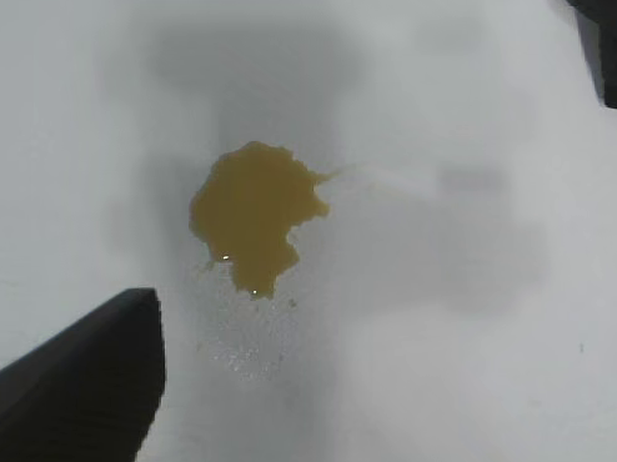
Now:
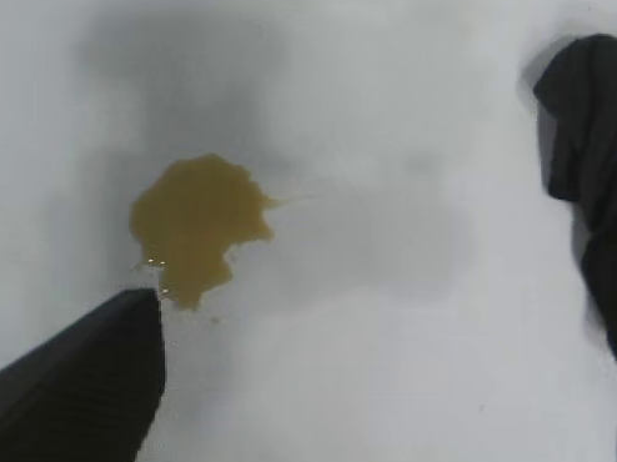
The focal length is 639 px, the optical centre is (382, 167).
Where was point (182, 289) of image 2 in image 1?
[255, 278]
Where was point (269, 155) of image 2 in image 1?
[309, 130]
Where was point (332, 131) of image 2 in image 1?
[366, 92]
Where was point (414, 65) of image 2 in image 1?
[435, 3]
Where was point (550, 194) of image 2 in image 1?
[608, 105]
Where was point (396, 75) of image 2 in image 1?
[419, 18]
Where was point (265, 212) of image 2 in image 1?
[316, 188]
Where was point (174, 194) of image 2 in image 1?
[227, 188]
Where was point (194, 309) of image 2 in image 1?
[269, 295]
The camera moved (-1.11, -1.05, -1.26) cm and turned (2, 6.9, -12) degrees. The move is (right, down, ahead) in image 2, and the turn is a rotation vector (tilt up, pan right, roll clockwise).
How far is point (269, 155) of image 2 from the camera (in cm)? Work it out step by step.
Match in image 1: (309, 130)
Lens distortion: small
With the camera's turn undone = (309, 130) rotated by (-2, -6.9, 12) degrees = (238, 129)
Disparity in x = 238 − 269 = -31 px
Pixels from centre = 238 − 382 = -144 px
Depth = (focal length × move right − pixels from centre × move ahead) / disparity = (639 × (-1.11) − (-144) × (-1.26)) / (-31) = (-709.29 − 181.44) / (-31) = -890.73 / (-31) = 28.7 cm
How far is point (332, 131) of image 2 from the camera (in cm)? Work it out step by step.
Match in image 1: (366, 92)
Lens distortion: small
With the camera's turn undone = (366, 92) rotated by (-2, -6.9, 12) degrees = (303, 104)
Disparity in x = 303 − 332 = -29 px
Pixels from centre = 303 − 382 = -79 px
Depth = (focal length × move right − pixels from centre × move ahead) / disparity = (639 × (-1.11) − (-79) × (-1.26)) / (-29) = (-709.29 − 99.54) / (-29) = -808.83 / (-29) = 27.9 cm
